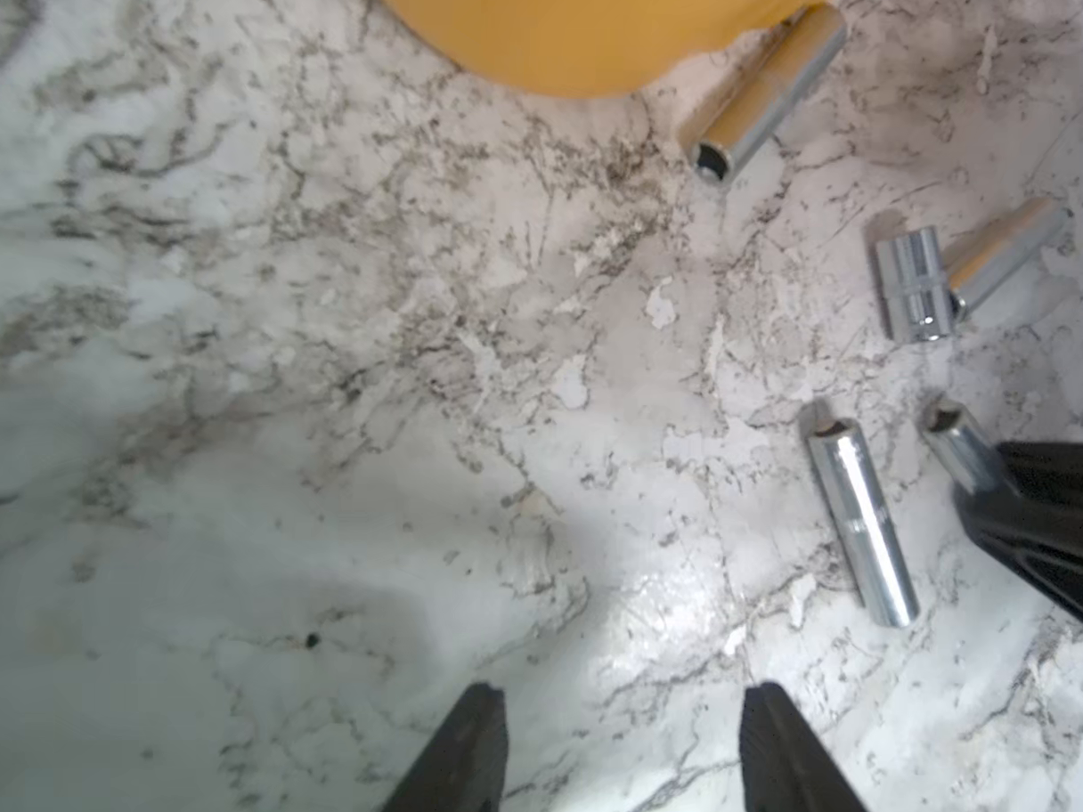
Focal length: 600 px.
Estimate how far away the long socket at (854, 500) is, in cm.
13.4
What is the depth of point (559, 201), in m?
0.12
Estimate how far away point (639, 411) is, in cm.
12.1
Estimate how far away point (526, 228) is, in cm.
11.3
